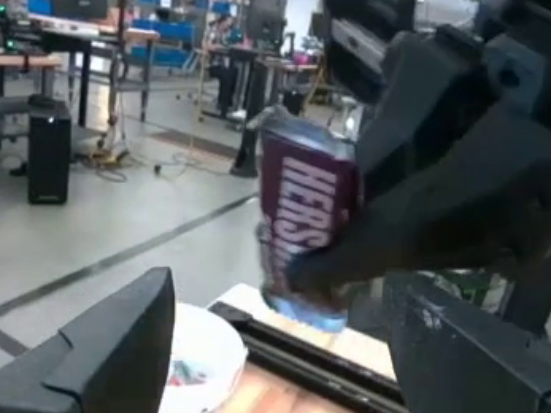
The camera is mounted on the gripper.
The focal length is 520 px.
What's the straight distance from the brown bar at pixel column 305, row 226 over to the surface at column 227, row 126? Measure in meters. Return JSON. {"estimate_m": 5.31}
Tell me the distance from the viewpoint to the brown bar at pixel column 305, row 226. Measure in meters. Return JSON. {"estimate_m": 0.15}
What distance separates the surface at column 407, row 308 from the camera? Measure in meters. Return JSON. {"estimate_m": 0.09}
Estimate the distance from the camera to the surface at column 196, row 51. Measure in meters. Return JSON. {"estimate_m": 4.92}
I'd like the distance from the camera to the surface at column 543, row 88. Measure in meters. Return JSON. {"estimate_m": 0.16}
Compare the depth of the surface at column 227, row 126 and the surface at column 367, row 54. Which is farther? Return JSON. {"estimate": "surface at column 227, row 126"}
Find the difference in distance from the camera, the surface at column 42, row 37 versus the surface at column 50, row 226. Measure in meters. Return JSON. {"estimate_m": 0.73}
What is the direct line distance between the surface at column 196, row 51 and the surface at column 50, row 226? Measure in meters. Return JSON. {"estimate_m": 2.62}
